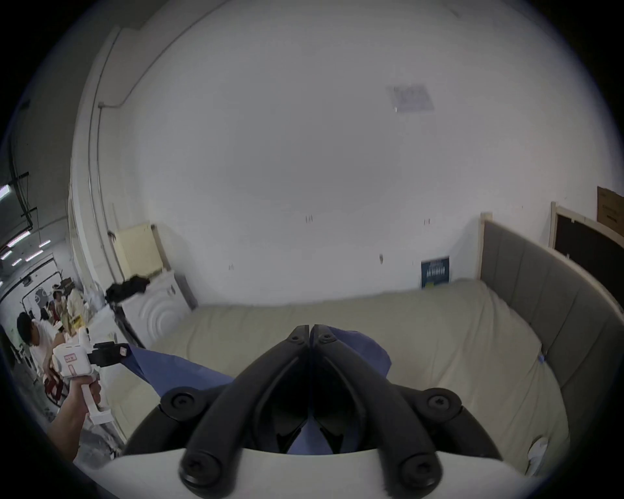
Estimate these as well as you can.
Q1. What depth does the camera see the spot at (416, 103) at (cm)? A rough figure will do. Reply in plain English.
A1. From the lens, the spot at (416, 103) is about 63 cm away.

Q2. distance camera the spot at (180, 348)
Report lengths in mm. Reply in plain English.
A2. From the viewpoint of this photo, the spot at (180, 348) is 806 mm away.

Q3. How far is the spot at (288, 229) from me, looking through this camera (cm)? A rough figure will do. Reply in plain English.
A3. The z-distance from the camera to the spot at (288, 229) is 103 cm.

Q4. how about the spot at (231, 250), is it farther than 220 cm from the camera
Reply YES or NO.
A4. NO

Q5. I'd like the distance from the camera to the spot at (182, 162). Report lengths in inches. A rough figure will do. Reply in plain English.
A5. The camera is separated from the spot at (182, 162) by 41 in.

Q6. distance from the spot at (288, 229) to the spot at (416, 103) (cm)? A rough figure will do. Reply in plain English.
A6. A straight line from the spot at (288, 229) to the spot at (416, 103) would be 99 cm long.

